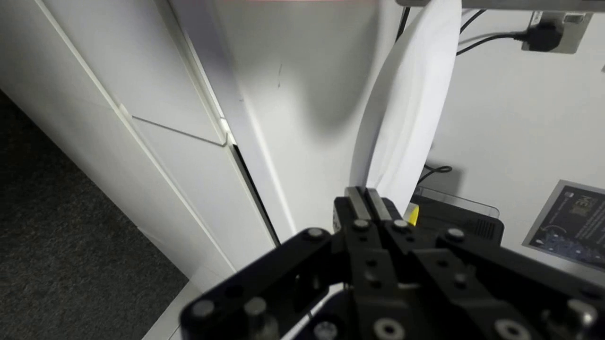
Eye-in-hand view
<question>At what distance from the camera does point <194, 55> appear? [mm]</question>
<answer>around 244 mm</answer>
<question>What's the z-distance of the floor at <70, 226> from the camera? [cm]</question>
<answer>around 105.2 cm</answer>
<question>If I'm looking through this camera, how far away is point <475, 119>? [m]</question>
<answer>around 0.789 m</answer>
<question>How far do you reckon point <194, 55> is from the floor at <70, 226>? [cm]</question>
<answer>around 107.8 cm</answer>
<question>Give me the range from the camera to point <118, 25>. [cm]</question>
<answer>around 27.3 cm</answer>
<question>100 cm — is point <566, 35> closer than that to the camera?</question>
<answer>yes</answer>
